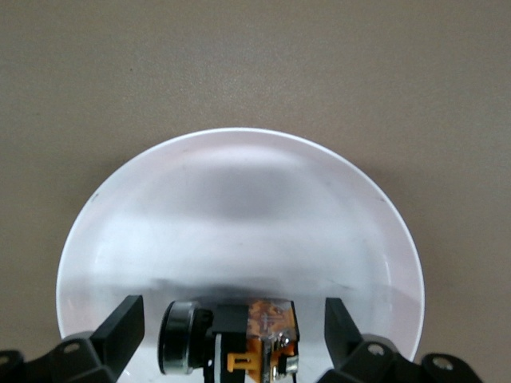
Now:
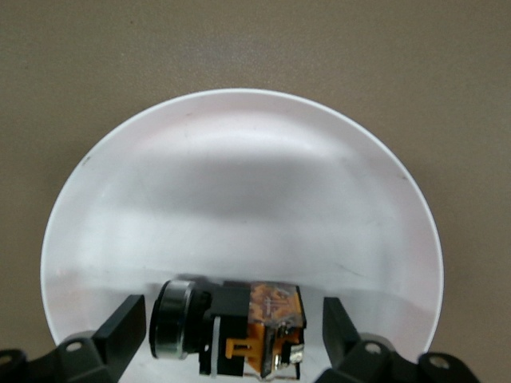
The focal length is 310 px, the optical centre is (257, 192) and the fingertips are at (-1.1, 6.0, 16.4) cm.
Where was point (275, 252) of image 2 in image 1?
[270, 269]
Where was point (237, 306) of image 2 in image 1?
[236, 323]
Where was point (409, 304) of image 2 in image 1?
[398, 306]
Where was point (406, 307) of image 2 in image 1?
[394, 312]
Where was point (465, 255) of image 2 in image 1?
[447, 266]
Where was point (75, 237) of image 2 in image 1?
[88, 256]
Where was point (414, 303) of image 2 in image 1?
[402, 305]
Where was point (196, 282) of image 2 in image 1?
[198, 302]
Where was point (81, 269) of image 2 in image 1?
[92, 282]
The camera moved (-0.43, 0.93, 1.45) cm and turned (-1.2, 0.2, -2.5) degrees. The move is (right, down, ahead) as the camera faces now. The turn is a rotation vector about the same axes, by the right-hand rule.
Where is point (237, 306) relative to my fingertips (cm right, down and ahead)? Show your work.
Match in image 1: (236, 323)
Lens distortion: small
Without the rotation = (236, 323) rotated by (1.2, -0.2, 2.5) degrees = (230, 314)
Shift in y = 314 − 306 = 8 px, too small to triangulate
Estimated depth ≈ 12.9 cm
Right of the camera = (x − centre x) × depth ÷ focal length = (237 − 257) × 12.9 ÷ 310 = -0.8 cm
Down from the camera = (y − centre y) × depth ÷ focal length = (306 − 192) × 12.9 ÷ 310 = 4.7 cm
From the fingertips = (right, down, depth) − fingertips = (-0.8, 4.7, 12.9) − (-1.1, 6.0, 16.4) = (0.3, -1.3, -3.5) cm
Would the fingertips close on that exact spot? maybe
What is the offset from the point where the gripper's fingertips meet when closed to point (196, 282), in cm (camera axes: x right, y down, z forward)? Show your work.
Match in image 1: (198, 302)
Lens distortion: small
Without the rotation = (198, 302) rotated by (1.2, -0.2, 2.5) degrees = (193, 292)
Shift in y = 292 − 282 = 10 px
Pixels from centre = 292 − 192 = 100 px
Depth = (focal length × move down − pixels from centre × move ahead) ÷ shift = (310 × 0.93 − 100 × 1.45) ÷ 10 = (288.3 − 145) ÷ 10 = 143.3 ÷ 10 = 14.3 cm
Right of the camera = (x − centre x) × depth ÷ focal length = (196 − 257) × 14.3 ÷ 310 = -2.8 cm
Down from the camera = (y − centre y) × depth ÷ focal length = (282 − 192) × 14.3 ÷ 310 = 4.2 cm
From the fingertips = (right, down, depth) − fingertips = (-2.8, 4.2, 14.3) − (-1.1, 6.0, 16.4) = (-1.7, -1.8, -2.1) cm
Would the fingertips close on that exact spot? no
